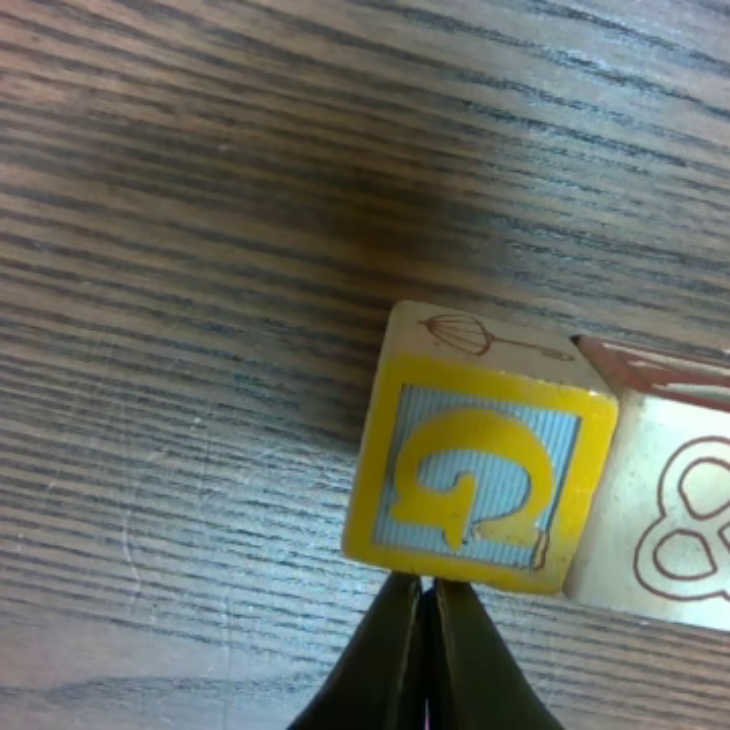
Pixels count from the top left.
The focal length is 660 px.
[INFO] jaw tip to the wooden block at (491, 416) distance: 1.3 inches.
